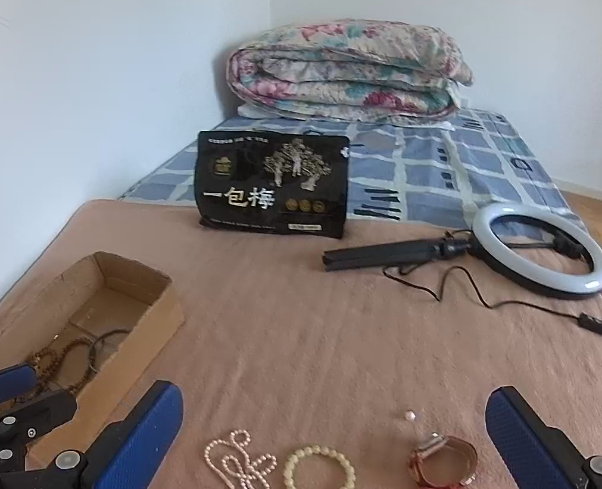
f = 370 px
Query: distance from camera to the small pearl at column 410, row 416?
Result: roughly 30.4 centimeters
Query: What depth would a depth sensor at the camera report for pixel column 170, row 198?
Result: roughly 72.6 centimeters
Query: Which of the folded floral quilt at column 346, row 72 and the red-strapped watch at column 442, row 465 is at the front, depth-wise?
Result: the red-strapped watch
Query: Which would the camera see as farther away: the cardboard box at column 150, row 316 or the black snack bag at column 272, row 191?
Result: the black snack bag
Query: what is distance of pixel column 238, row 12 to the camera
Result: roughly 112.9 centimeters
Query: So how far away from us is pixel column 345, row 55 in this picture?
Result: roughly 97.2 centimeters
